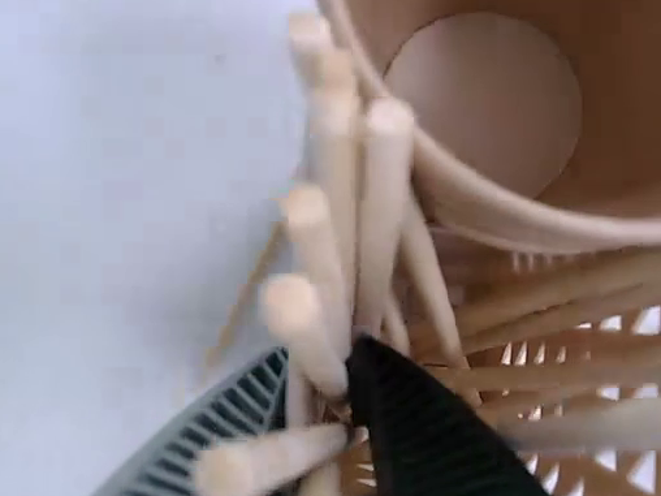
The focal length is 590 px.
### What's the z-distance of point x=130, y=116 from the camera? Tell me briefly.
About 0.244 meters.

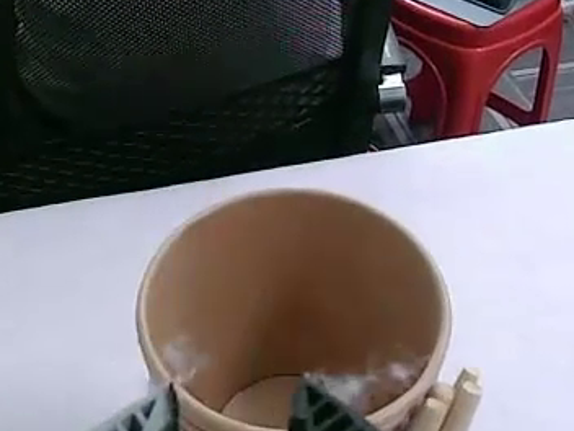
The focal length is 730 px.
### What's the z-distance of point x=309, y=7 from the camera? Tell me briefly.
About 0.667 meters.

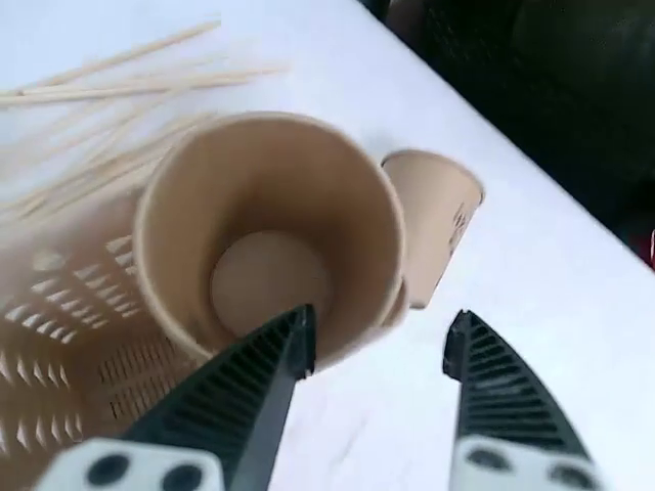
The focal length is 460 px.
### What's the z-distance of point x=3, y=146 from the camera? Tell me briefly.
About 0.314 meters.

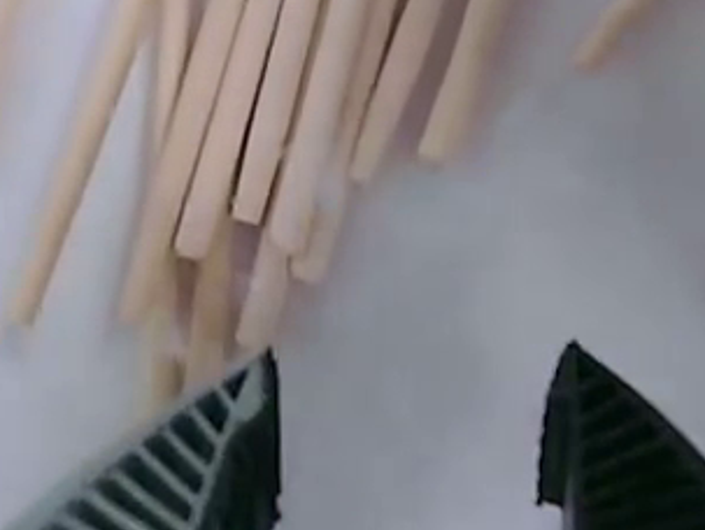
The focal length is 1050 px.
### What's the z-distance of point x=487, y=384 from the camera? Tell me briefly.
About 0.162 meters.

